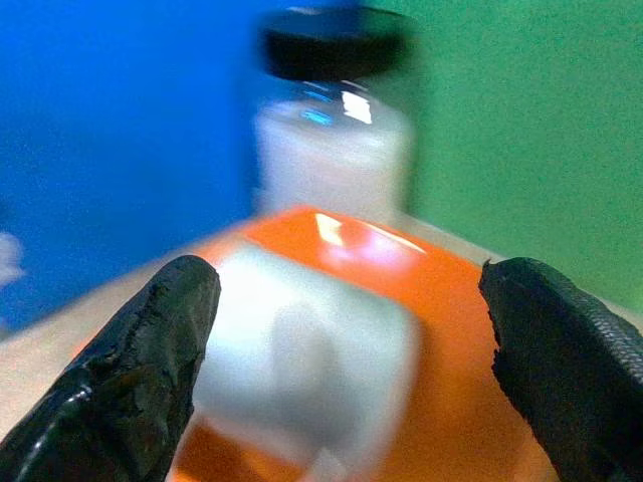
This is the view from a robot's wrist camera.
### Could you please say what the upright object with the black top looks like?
A small bottle or jar

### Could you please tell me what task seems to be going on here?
The gripper seems to be reaching for an orange object with a white patch on it.

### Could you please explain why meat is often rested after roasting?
Resting lets the juices settle back through the meat, so it stays moist when carved.

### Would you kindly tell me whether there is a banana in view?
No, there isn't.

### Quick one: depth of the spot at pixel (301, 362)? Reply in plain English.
Estimated at 153 mm.

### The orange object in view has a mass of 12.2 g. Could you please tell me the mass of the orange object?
12.2 g

